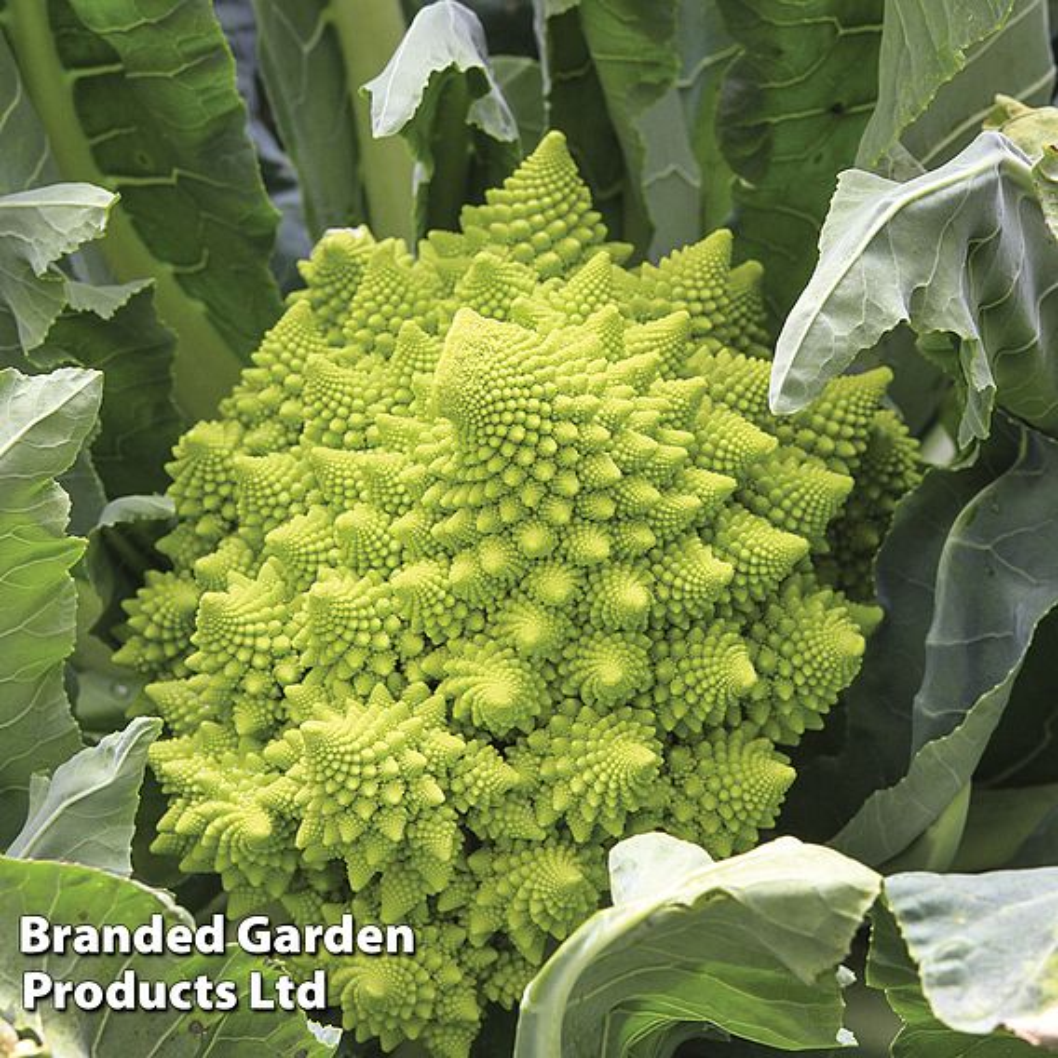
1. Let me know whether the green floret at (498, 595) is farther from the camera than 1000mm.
no
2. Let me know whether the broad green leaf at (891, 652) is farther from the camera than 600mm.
no
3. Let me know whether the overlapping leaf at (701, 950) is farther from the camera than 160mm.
yes
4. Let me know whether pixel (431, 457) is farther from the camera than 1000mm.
no
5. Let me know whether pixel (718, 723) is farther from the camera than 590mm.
no
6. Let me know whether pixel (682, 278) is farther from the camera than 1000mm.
no
